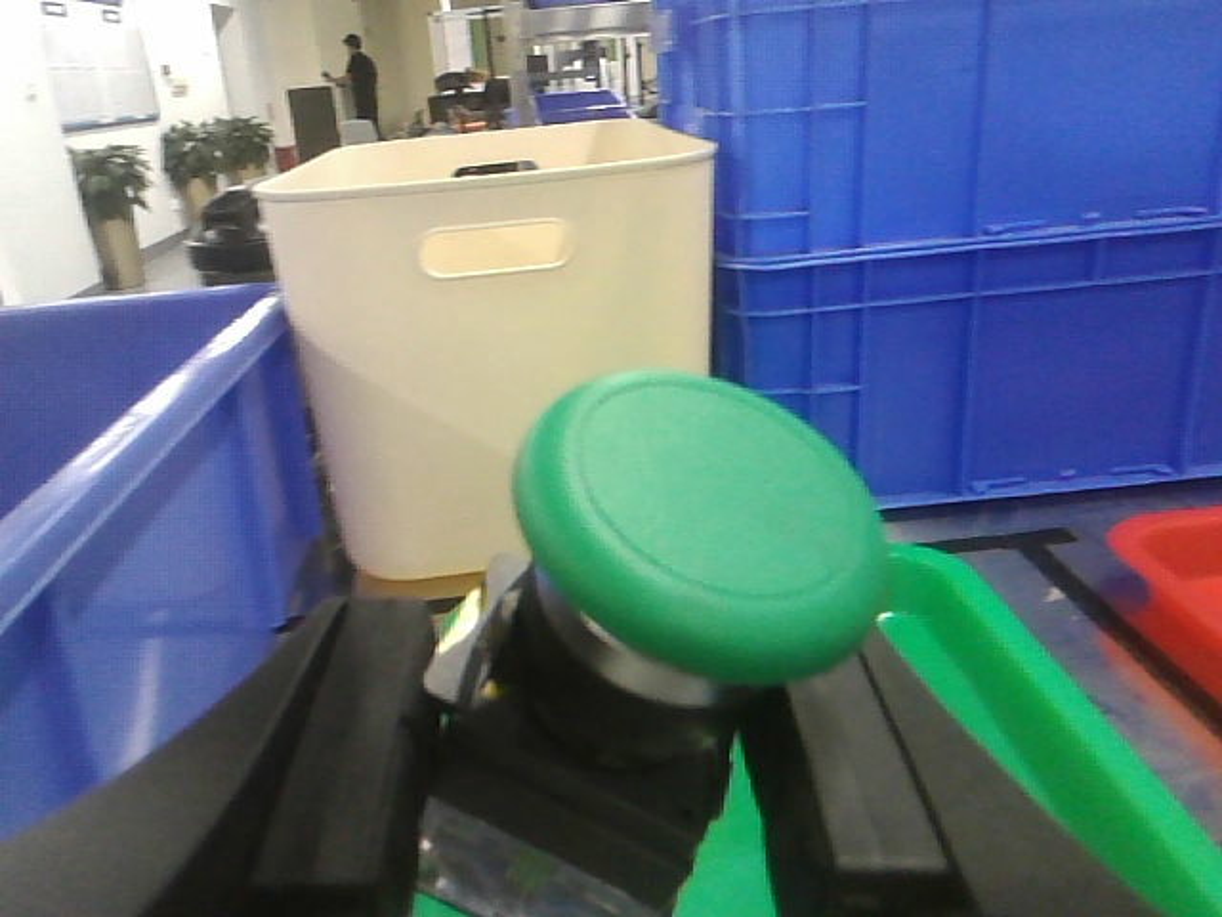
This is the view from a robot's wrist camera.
Measured from the camera, the green button is 8.5 centimetres away.
Edge to edge, the green button spans 3.6 centimetres.
